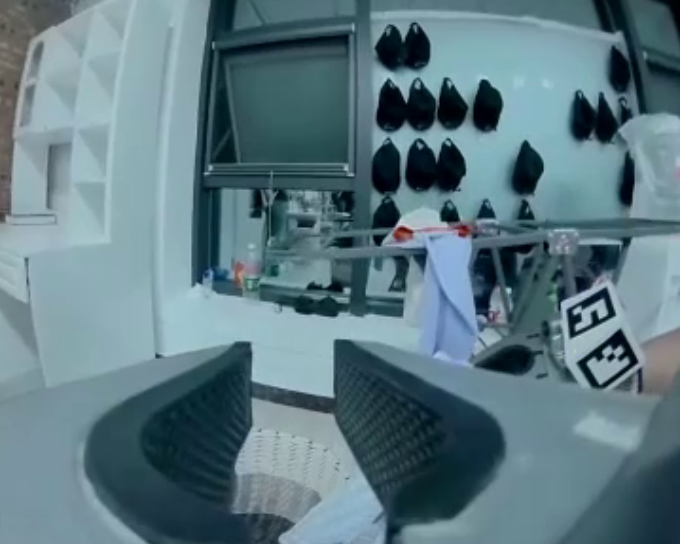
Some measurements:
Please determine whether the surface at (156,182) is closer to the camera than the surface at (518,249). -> Yes.
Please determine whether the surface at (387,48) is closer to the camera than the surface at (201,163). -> Yes.
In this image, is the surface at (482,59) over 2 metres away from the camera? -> No.
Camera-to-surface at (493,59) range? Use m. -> About 1.19 metres.
